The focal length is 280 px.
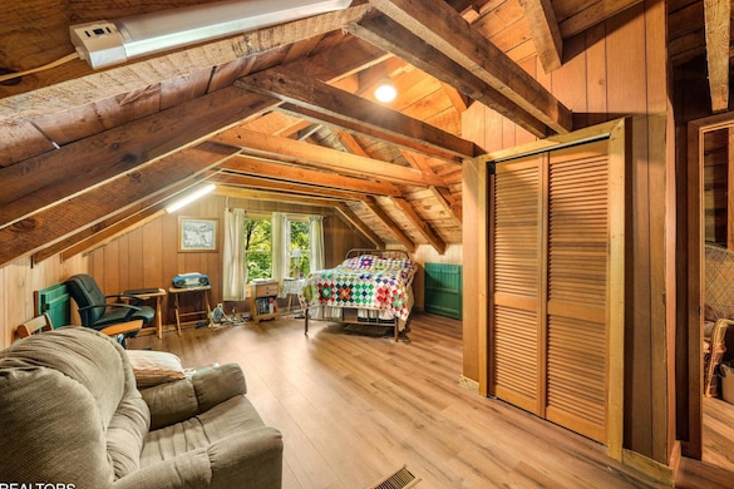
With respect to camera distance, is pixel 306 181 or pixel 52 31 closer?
pixel 52 31

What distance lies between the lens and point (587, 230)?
1849 millimetres

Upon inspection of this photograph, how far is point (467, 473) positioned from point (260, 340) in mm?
3094

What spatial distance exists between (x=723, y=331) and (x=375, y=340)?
3.29 m

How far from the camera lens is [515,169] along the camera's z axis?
7.24 ft

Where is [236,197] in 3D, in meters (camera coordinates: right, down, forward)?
(-2.36, -0.84, 4.93)

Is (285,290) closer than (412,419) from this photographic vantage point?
No

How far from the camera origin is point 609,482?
1552 mm

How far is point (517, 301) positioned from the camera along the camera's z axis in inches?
86.4

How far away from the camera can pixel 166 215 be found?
4.29 metres

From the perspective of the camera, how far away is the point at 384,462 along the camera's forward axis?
1692mm

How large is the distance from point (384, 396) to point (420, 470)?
0.81m

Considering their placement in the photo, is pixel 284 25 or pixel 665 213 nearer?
pixel 284 25

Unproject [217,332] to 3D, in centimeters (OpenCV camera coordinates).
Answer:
(-229, 135, 418)

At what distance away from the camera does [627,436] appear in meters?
1.68

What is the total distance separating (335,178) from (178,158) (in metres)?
2.17

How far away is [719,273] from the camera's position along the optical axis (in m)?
2.20

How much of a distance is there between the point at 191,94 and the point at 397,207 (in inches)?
151

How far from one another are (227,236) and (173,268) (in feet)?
3.10

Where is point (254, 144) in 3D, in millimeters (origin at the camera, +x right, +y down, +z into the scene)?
(-913, -800, 2211)

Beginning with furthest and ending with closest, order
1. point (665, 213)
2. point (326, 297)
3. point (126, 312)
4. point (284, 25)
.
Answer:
point (326, 297), point (126, 312), point (665, 213), point (284, 25)

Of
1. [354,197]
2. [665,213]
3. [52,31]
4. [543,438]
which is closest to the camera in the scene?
[52,31]

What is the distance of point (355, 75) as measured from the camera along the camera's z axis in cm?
247
